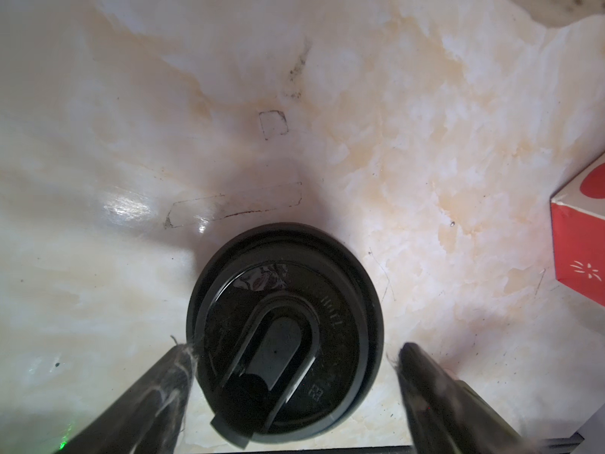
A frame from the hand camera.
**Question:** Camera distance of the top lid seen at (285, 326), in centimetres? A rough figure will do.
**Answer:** 10 centimetres

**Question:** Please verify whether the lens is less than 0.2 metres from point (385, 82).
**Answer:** Yes

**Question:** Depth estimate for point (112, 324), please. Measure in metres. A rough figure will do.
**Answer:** 0.13 metres

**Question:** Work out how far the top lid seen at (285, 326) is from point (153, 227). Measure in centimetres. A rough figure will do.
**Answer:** 8 centimetres

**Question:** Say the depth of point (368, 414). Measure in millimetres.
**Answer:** 256 millimetres

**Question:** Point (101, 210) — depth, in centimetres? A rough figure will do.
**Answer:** 11 centimetres

